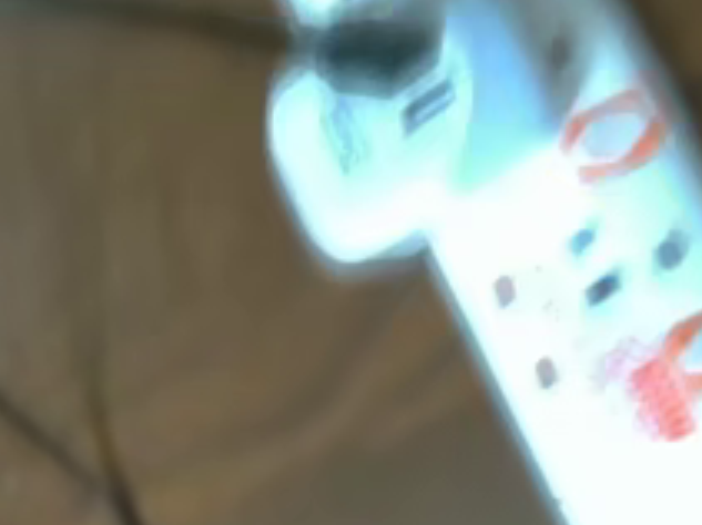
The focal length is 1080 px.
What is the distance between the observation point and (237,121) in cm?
33.2

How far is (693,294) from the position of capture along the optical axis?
0.791 feet

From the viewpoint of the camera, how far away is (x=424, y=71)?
23.4cm

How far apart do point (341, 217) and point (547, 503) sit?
97mm

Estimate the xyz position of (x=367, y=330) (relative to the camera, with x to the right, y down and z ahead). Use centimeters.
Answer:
(0.5, 2.0, 31.0)

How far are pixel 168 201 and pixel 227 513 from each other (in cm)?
10.1

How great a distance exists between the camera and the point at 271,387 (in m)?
0.33

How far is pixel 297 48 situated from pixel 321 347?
3.47 inches

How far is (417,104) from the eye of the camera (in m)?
0.24

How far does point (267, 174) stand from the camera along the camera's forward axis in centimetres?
32.7

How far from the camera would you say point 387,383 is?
12.10 inches

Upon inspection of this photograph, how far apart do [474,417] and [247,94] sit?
0.390 ft

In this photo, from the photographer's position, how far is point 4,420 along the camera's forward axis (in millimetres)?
388

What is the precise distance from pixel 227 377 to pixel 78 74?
4.53 inches

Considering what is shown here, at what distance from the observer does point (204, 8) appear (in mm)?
337

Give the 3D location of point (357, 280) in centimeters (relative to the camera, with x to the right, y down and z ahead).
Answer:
(0.2, 0.5, 31.1)

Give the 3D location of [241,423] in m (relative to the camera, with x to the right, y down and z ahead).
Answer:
(-0.034, 0.050, 0.335)
